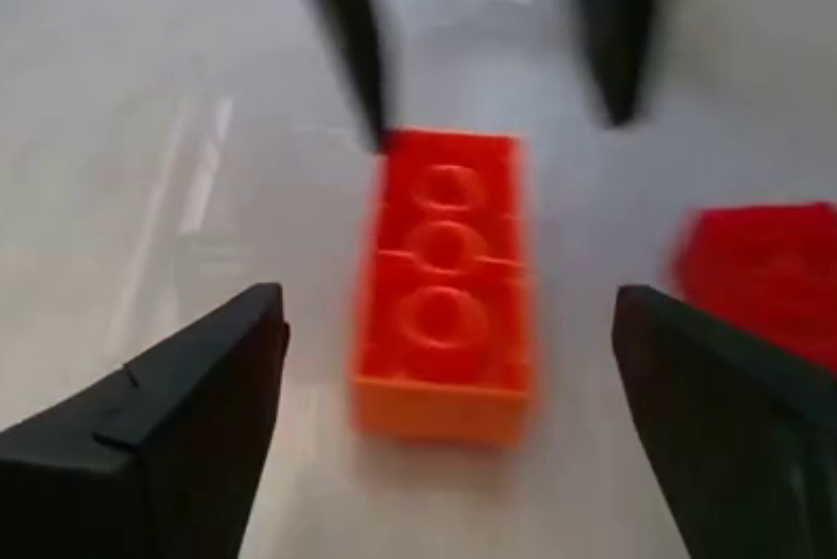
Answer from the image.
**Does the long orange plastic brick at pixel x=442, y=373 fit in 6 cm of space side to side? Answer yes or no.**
yes

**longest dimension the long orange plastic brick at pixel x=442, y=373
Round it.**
6 cm

